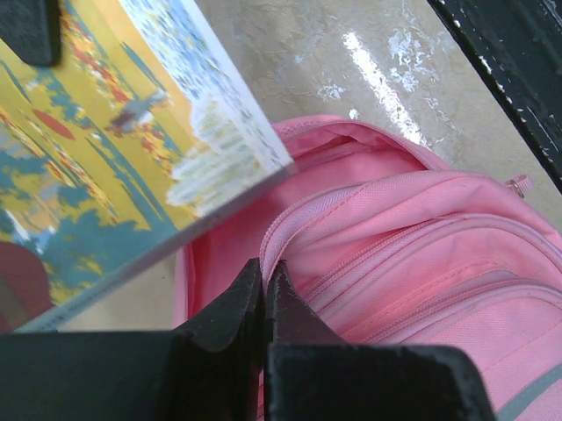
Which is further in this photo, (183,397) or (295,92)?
(295,92)

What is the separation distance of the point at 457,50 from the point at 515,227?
7.87 inches

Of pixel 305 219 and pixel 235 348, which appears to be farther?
pixel 305 219

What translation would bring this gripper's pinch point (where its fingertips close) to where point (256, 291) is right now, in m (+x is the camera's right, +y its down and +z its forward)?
(-0.001, 0.000, -0.042)

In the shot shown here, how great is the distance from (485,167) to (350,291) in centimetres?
21.5

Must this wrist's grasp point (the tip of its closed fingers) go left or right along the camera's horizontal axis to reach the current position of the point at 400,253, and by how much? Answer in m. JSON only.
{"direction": "right", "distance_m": 0.062}

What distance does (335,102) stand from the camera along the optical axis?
32.3cm

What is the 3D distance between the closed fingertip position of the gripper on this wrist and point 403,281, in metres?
0.066

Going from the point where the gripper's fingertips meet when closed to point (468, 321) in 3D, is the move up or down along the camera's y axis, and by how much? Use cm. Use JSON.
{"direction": "down", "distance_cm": 2.6}

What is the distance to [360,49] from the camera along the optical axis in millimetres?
318

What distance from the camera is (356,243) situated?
161mm

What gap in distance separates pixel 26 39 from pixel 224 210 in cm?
10.5

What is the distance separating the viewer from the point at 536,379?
0.541 feet

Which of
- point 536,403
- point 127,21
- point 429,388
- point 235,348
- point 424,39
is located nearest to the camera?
point 429,388

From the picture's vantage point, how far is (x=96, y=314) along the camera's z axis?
1.238 feet

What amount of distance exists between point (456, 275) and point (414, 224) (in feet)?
0.113

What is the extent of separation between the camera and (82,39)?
141 millimetres

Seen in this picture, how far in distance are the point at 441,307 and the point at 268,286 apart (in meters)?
0.094

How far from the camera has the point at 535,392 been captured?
165mm

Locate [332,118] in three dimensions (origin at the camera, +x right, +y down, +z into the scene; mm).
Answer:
(42, -87, 316)

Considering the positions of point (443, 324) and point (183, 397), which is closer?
point (183, 397)

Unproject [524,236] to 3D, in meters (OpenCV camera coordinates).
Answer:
(0.123, 0.012, 0.175)

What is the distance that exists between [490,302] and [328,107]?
224 millimetres

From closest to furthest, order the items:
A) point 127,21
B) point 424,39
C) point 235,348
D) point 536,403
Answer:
point 235,348 → point 127,21 → point 536,403 → point 424,39

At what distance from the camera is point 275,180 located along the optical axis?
6.73 inches

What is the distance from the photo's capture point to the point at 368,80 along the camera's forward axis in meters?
0.316

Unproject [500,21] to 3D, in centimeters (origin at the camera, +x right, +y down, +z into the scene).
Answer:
(18.2, -16.4, 28.9)
